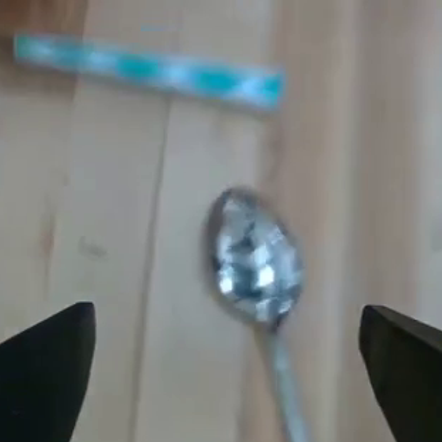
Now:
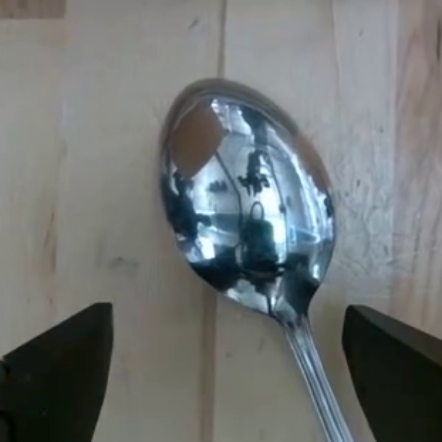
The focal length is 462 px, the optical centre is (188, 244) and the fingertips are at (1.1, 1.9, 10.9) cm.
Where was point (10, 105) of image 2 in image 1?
[32, 148]
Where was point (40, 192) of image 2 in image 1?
[46, 203]
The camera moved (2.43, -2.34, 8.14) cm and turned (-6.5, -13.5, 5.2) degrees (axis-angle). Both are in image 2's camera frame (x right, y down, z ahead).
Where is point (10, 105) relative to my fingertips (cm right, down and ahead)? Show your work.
In image 1: (32, 148)
Lens distortion: small
With the camera's turn undone = (32, 148) rotated by (6.5, 13.5, -5.2) degrees = (134, 108)
Shift in x = 134 - 10 = 124 px
Pixels from centre = 134 - 188 = -54 px
Depth = (focal length * move right - pixels from centre * move ahead) / shift = (462 * 2.43 - (-54) * 8.14) / 124 = (1122.66 - (-439.56)) / 124 = 1562.22 / 124 = 12.6 cm
Right of the camera = (x - centre x) * depth / focal length = (10 - 188) * 12.6 / 462 = -4.9 cm
Down from the camera = (y - centre y) * depth / focal length = (105 - 244) * 12.6 / 462 = -3.8 cm
From the fingertips = (right, down, depth) - fingertips = (-4.9, -3.8, 12.6) - (1.1, 1.9, 10.9) = (-6.0, -5.7, 1.7) cm
Between the fingers? no
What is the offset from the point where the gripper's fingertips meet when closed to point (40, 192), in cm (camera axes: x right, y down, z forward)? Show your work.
In image 1: (46, 203)
Lens distortion: small
With the camera's turn undone = (46, 203) rotated by (6.5, 13.5, -5.2) degrees = (152, 160)
Shift in x = 152 - 40 = 112 px
Pixels from centre = 152 - 188 = -36 px
Depth = (focal length * move right - pixels from centre * move ahead) / shift = (462 * 2.43 - (-36) * 8.14) / 112 = (1122.66 - (-293.04)) / 112 = 1415.7 / 112 = 12.6 cm
Right of the camera = (x - centre x) * depth / focal length = (40 - 188) * 12.6 / 462 = -4.0 cm
Down from the camera = (y - centre y) * depth / focal length = (192 - 244) * 12.6 / 462 = -1.4 cm
From the fingertips = (right, down, depth) - fingertips = (-4.0, -1.4, 12.6) - (1.1, 1.9, 10.9) = (-5.1, -3.3, 1.7) cm
Between the fingers? no
